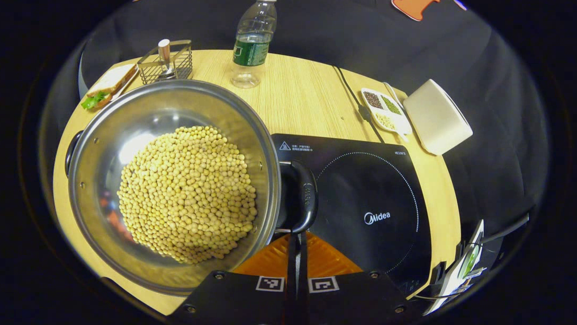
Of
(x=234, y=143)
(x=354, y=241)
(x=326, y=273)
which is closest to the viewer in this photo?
(x=326, y=273)

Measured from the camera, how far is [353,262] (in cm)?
13.7

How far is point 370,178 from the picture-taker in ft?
0.630

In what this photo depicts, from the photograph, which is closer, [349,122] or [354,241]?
[354,241]

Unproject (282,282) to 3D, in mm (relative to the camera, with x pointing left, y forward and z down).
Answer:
(3, 65, 69)

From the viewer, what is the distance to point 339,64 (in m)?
0.479

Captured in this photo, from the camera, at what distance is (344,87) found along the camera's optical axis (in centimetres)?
37.8

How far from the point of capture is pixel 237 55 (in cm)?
22.5

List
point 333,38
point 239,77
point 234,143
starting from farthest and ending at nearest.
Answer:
point 333,38 > point 239,77 > point 234,143

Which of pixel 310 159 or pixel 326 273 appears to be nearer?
pixel 326 273

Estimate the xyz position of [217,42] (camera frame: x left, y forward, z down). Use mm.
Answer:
(222, 355, -409)

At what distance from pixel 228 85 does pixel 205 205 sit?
10.11 inches

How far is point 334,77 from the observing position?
39.5 centimetres

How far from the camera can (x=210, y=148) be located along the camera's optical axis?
19.1 cm

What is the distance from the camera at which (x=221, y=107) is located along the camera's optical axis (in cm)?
17.8

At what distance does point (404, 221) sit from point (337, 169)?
0.407ft

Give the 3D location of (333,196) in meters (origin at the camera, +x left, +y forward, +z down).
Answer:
(-0.047, 0.170, 0.041)

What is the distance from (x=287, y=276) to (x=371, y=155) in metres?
0.199

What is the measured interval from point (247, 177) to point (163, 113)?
15.6cm

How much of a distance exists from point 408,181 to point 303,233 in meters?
0.188

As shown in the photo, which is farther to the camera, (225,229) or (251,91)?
(251,91)

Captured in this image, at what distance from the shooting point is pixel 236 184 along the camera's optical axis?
17.7 centimetres

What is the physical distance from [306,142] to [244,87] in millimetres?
195
